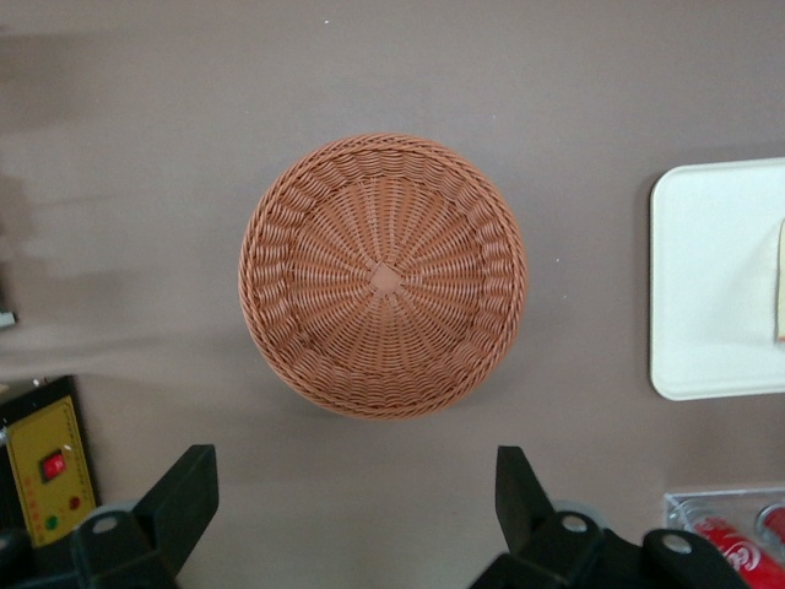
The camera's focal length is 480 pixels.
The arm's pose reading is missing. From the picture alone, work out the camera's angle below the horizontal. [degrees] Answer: 82°
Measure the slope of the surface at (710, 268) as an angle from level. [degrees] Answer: 0°
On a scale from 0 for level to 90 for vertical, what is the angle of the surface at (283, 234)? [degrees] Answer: 57°
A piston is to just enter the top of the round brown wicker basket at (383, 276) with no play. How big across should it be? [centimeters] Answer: 27 cm
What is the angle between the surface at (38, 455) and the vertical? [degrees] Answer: 2°
